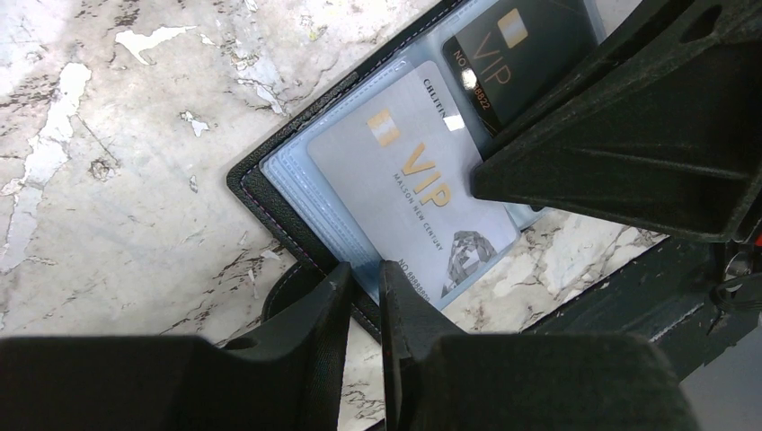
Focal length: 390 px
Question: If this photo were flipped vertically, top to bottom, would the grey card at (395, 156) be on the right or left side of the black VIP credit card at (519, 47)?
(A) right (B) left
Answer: B

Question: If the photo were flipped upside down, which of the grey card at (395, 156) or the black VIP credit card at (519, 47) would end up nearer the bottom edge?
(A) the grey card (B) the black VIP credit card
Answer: B

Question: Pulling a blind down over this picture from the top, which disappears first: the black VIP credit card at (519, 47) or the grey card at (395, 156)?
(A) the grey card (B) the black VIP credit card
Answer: B

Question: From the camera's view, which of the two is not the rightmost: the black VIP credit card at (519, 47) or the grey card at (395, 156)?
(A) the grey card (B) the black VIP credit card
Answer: A

